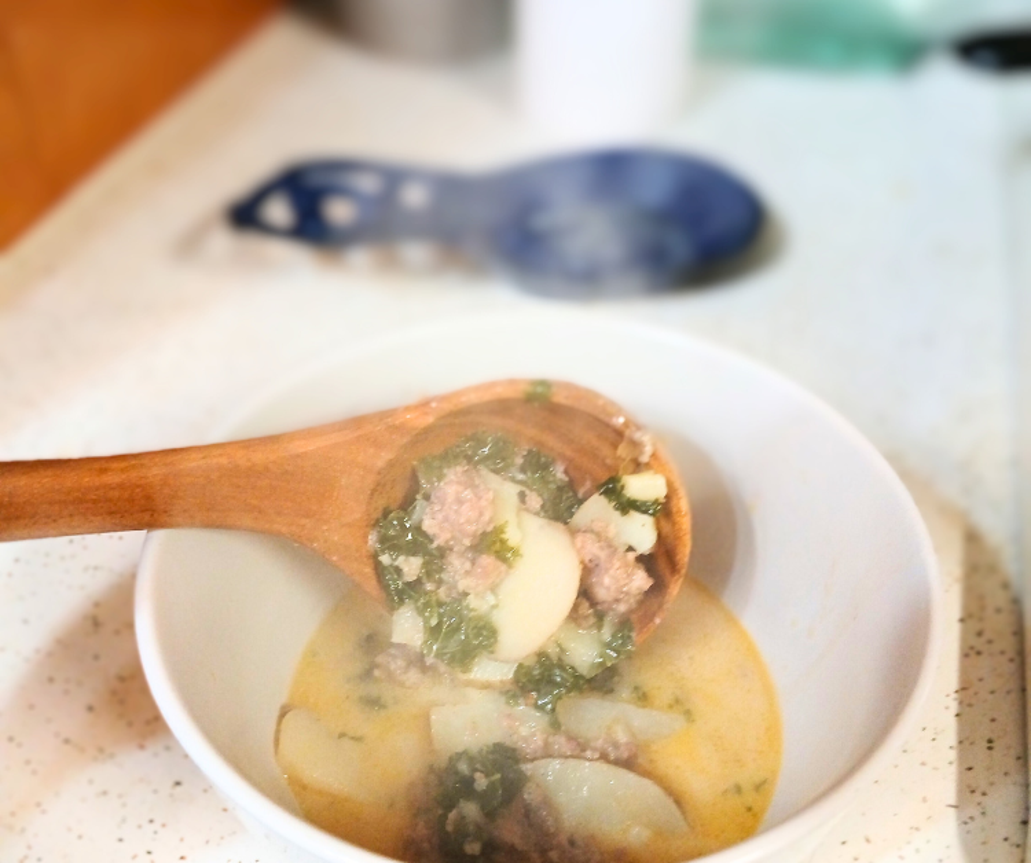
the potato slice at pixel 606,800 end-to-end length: 3.2 cm
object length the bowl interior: 15.4 cm
